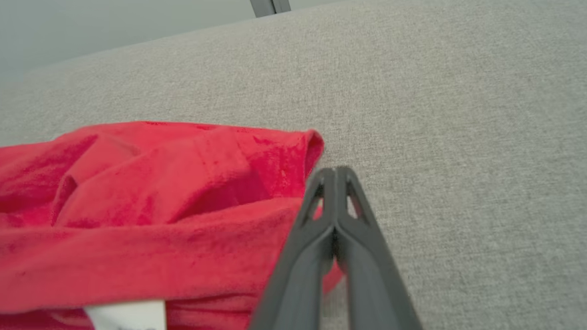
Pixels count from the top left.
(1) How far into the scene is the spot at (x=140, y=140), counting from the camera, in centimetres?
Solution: Around 20.1 centimetres.
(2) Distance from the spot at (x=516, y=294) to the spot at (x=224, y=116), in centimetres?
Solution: Close to 19.1 centimetres.
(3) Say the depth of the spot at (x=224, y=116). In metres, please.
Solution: The depth is 0.231 metres.
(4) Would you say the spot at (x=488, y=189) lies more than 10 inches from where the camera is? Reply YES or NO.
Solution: NO.
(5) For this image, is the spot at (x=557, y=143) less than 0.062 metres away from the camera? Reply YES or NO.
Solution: NO.
